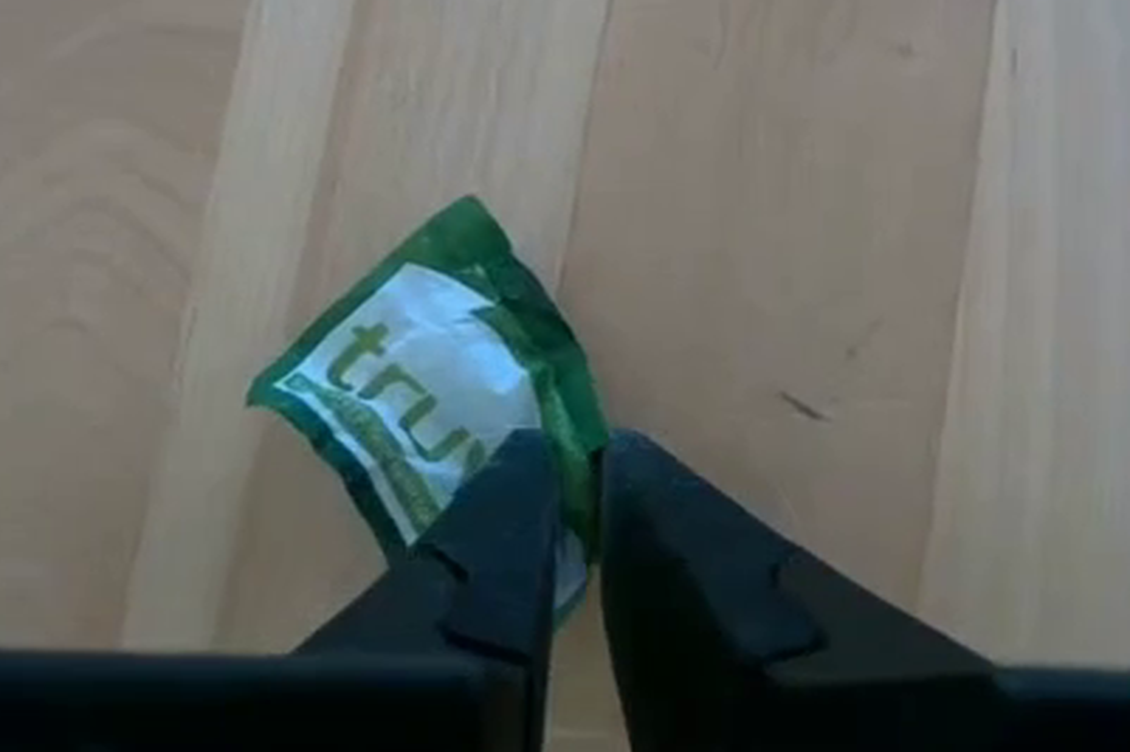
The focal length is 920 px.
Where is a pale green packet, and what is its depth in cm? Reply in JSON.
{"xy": [435, 361], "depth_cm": 10.3}
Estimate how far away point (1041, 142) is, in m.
0.11
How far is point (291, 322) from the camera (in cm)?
11.1
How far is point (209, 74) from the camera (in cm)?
11.6
